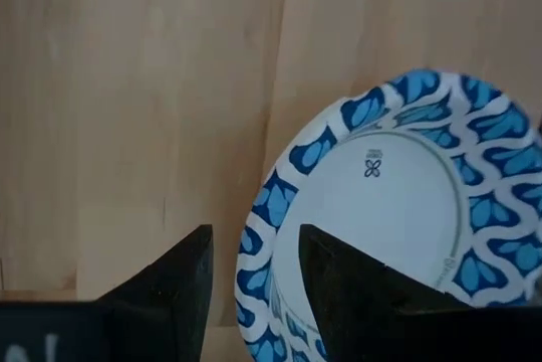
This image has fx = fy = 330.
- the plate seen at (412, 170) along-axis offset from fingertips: 0.102 meters
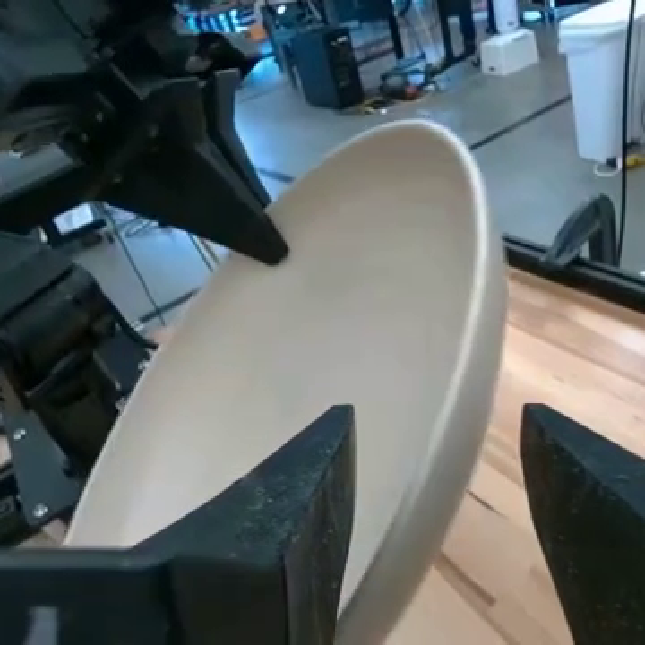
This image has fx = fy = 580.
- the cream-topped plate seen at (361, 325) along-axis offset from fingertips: 0.083 meters
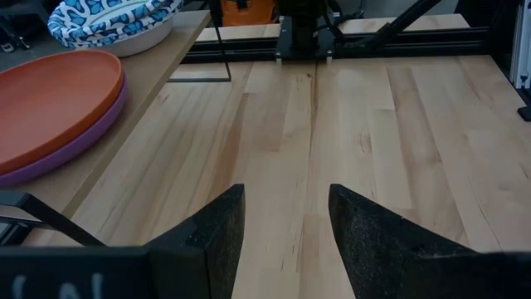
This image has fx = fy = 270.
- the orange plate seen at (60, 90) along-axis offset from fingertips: 0.203 meters
